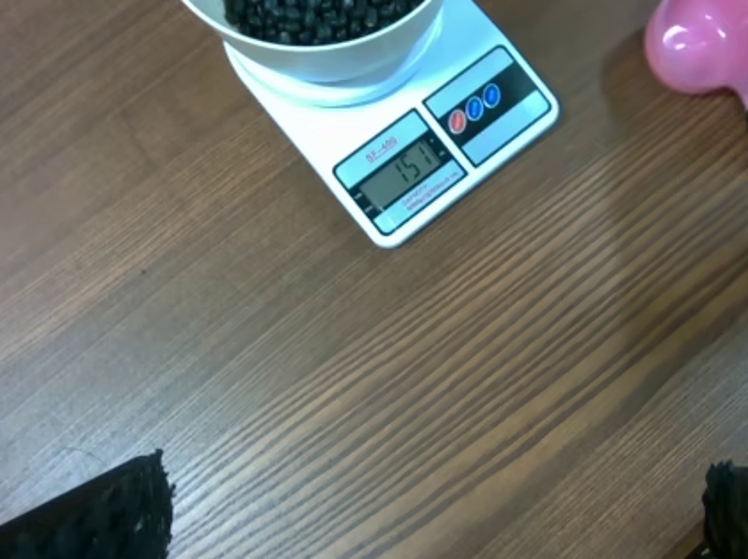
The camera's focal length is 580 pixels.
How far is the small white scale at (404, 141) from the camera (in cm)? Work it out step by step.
True span ~ 15.0 cm
Edges: (304, 154), (481, 11)
Span in the image = sqrt((481 - 304)**2 + (154 - 11)**2) = 228 px
Distance from the camera = focal length * true span / span in the image = 580 * 15.0 / 228 = 38.2 cm
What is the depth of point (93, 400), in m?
0.35
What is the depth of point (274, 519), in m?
0.34
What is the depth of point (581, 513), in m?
0.35
